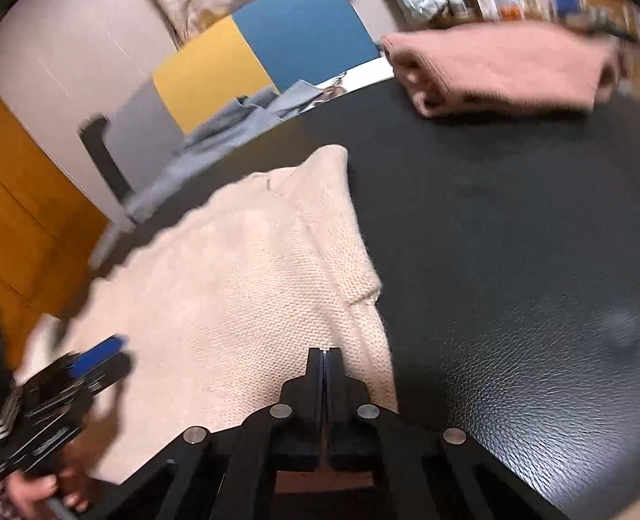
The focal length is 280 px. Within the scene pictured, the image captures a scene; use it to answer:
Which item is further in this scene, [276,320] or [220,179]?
[220,179]

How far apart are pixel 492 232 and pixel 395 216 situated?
70 millimetres

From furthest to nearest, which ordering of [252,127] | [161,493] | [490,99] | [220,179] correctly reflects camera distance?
[252,127] → [220,179] → [490,99] → [161,493]

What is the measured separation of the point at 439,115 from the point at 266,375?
29.3 centimetres

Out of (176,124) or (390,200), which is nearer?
(390,200)

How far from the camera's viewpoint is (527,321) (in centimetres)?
10.8

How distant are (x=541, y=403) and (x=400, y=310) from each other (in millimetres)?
92

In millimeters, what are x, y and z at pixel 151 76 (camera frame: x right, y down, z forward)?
(-668, -751, 767)

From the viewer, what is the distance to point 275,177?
265mm

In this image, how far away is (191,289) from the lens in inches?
7.71

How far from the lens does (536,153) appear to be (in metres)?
0.17

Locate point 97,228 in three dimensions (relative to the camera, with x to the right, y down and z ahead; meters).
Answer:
(-1.324, -0.223, 1.252)

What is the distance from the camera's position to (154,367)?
165 millimetres

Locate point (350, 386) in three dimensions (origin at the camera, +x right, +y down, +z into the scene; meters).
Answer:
(0.011, 0.044, 0.090)

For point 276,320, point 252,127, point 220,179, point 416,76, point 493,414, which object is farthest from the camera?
point 252,127

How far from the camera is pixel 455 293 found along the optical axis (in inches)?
5.40

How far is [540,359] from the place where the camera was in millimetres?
94

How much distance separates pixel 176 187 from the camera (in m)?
0.80

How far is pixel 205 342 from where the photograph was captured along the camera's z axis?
0.518 ft

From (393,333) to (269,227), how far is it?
113 millimetres

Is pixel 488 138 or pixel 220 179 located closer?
pixel 488 138

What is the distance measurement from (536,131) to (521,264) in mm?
167
